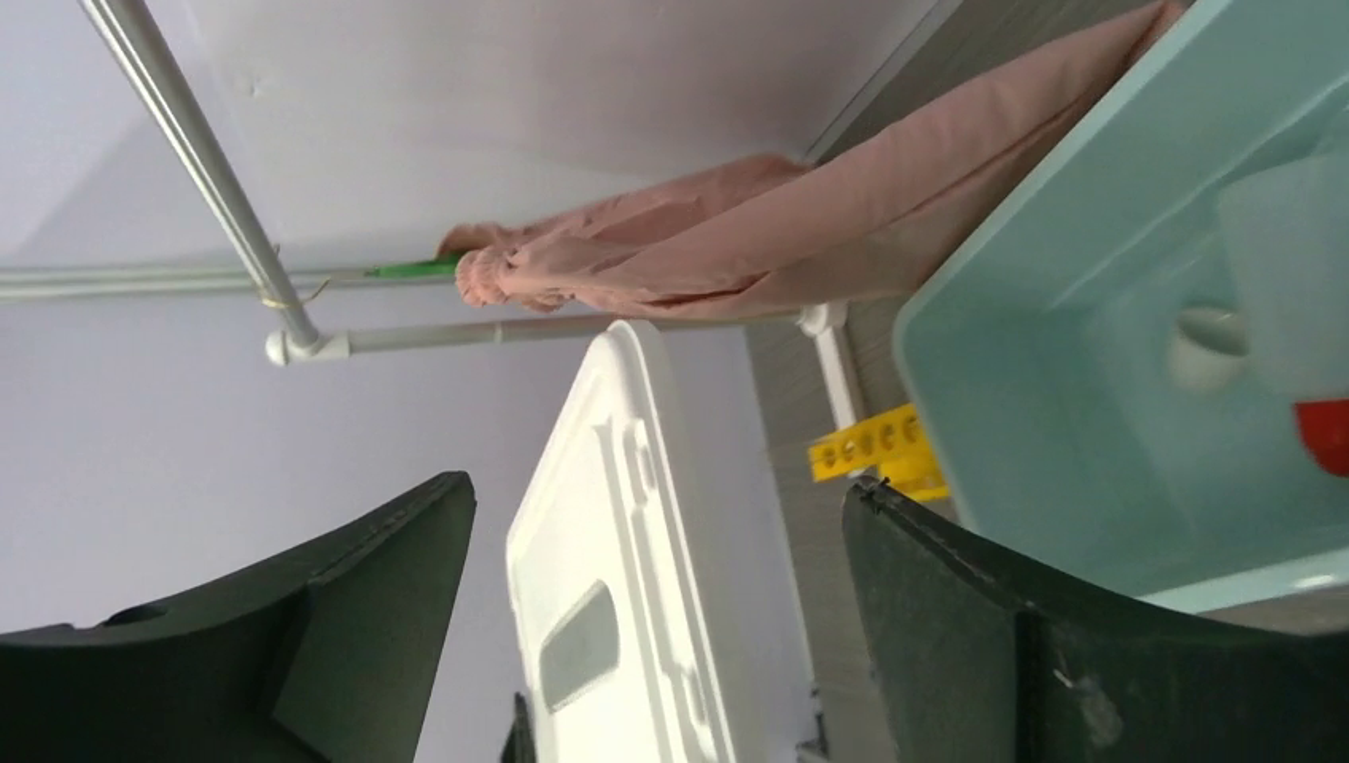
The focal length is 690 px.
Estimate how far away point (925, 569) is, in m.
0.090
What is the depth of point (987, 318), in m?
0.462
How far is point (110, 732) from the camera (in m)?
0.051
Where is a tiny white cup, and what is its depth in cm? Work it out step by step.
Position in the image: (1211, 345)
Edges: (1203, 392), (1214, 307)
Size in the image = sqrt((1214 - 1203)**2 + (392 - 307)**2) = 86 px
True size ~ 5.0 cm
Depth = focal length * true size / size in the image = 690 * 5.0 / 86 = 40.1 cm
